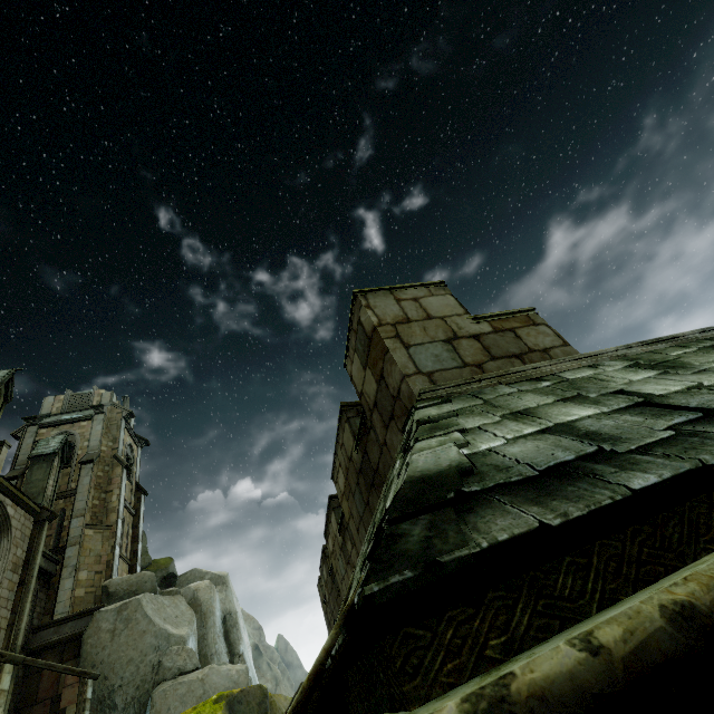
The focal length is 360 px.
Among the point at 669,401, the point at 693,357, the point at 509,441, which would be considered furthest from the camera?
the point at 693,357

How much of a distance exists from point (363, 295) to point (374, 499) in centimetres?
293

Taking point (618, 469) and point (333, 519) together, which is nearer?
point (618, 469)

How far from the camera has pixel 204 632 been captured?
21438 millimetres

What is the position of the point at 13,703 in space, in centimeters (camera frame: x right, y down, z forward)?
(-1492, 1507, 1553)

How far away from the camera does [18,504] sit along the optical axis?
57.8 ft

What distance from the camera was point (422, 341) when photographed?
13.0 ft

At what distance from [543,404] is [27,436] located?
33.9 m

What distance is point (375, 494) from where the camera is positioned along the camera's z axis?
16.7ft

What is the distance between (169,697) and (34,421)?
21.0m

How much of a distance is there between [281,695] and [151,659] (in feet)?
27.4

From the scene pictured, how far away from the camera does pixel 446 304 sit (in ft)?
14.9

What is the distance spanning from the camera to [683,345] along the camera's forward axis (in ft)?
12.5

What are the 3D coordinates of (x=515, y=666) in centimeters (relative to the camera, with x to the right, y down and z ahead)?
(34, 67, 77)

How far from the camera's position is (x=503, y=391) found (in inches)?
116

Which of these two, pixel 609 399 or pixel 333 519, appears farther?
pixel 333 519

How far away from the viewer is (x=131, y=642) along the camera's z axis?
17.1m

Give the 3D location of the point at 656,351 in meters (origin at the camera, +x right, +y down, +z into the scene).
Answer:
(3.07, -0.05, 3.65)

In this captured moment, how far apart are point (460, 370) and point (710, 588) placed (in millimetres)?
2883

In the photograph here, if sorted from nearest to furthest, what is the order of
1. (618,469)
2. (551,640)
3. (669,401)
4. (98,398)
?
(551,640) → (618,469) → (669,401) → (98,398)

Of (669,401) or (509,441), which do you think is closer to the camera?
(509,441)

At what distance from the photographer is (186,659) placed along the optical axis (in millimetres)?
16891

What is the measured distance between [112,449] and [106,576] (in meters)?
8.78
